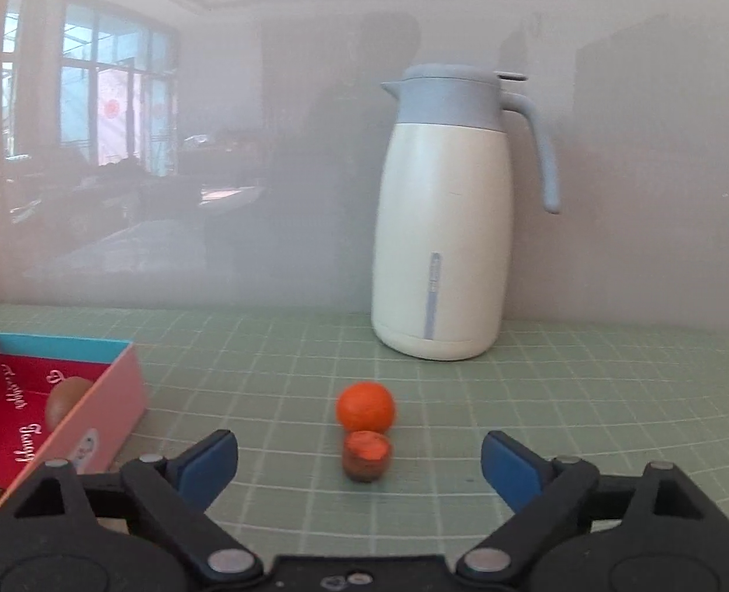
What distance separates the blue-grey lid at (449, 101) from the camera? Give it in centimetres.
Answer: About 32.9cm from the camera.
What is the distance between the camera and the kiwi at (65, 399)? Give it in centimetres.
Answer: 23.3cm.
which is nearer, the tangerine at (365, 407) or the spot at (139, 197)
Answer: The closer one is the tangerine at (365, 407).
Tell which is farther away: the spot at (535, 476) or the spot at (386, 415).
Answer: The spot at (386, 415) sits farther back.
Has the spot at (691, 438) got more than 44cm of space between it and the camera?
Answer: No.
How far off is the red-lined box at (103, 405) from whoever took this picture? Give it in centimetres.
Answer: Depth: 23.1cm.
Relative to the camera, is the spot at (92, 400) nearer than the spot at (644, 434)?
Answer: Yes.
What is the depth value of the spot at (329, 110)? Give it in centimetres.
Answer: 44.5cm from the camera.
